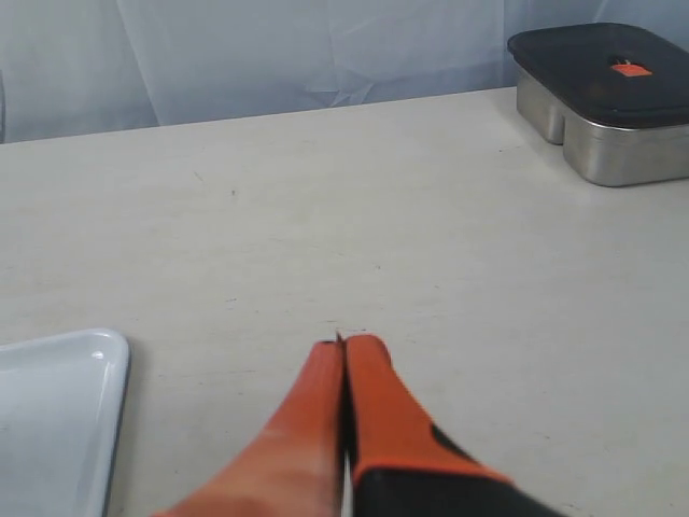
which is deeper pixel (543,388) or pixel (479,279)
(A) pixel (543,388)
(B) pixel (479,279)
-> (B)
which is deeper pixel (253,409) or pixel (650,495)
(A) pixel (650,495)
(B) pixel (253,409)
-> (B)
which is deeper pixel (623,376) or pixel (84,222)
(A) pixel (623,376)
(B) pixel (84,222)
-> (B)
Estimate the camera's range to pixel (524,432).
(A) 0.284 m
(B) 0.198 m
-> (A)
